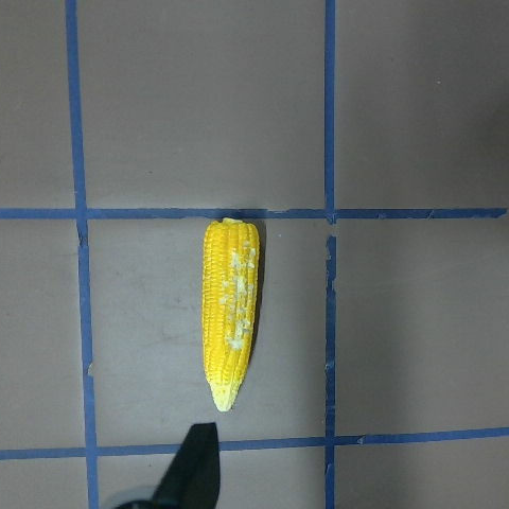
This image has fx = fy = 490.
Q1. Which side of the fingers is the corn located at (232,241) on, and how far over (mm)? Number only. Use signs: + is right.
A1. -98

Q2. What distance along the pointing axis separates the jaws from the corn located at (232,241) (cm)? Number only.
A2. 29.2

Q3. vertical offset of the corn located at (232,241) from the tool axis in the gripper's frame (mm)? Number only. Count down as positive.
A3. -41

